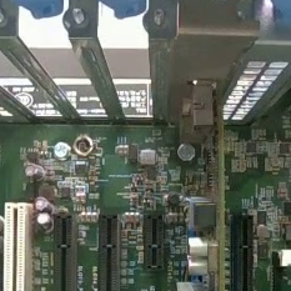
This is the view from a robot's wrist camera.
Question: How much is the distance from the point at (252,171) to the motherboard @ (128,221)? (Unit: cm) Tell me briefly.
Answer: It comes to 6.4 centimeters.

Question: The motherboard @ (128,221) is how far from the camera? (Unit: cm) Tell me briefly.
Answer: Close to 22.9 centimeters.

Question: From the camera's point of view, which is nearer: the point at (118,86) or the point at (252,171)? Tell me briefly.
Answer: Closer: the point at (118,86)

